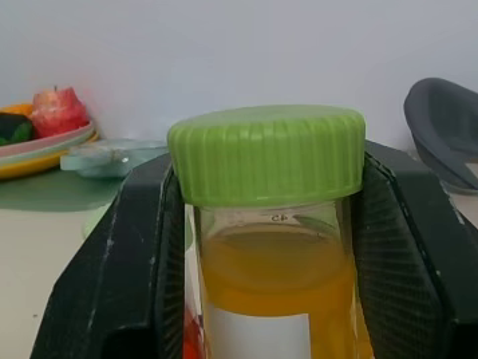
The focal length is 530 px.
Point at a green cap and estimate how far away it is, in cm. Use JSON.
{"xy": [269, 156], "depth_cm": 7.6}
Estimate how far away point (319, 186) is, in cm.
7.8
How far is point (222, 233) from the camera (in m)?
0.09
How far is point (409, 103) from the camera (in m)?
0.47
